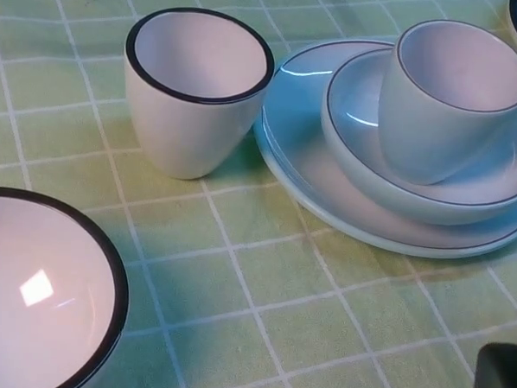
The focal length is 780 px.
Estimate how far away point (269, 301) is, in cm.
40.5
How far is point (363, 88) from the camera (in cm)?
47.1
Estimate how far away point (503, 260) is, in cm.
45.3
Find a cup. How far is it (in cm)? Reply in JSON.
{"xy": [200, 62], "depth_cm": 43.6}
